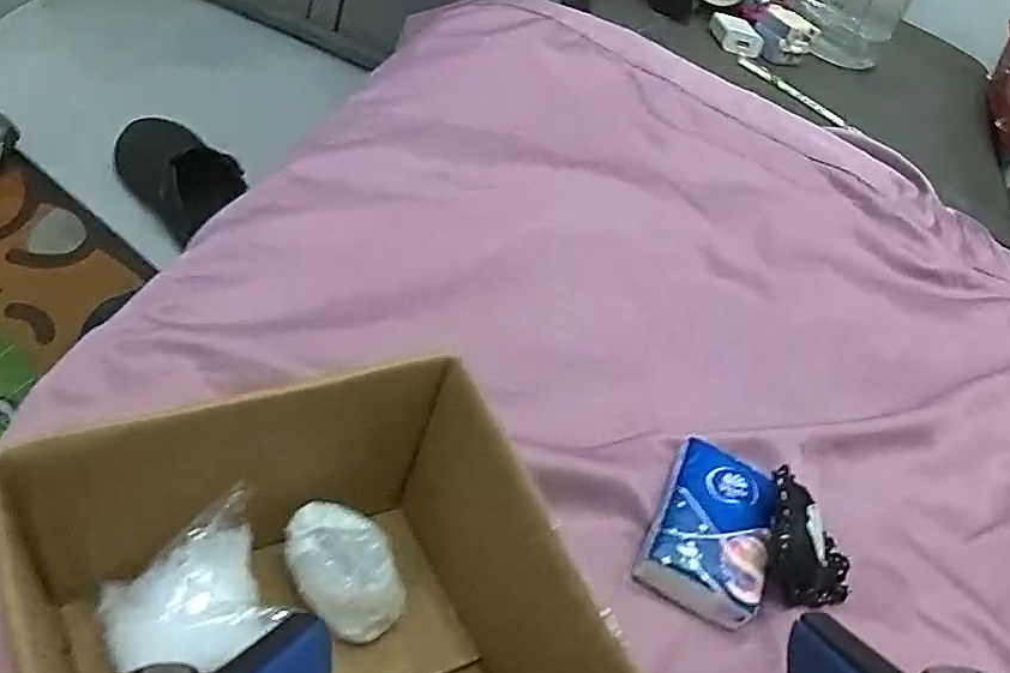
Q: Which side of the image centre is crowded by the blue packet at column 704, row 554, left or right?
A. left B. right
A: B
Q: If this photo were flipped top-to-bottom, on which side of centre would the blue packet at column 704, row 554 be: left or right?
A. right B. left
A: A
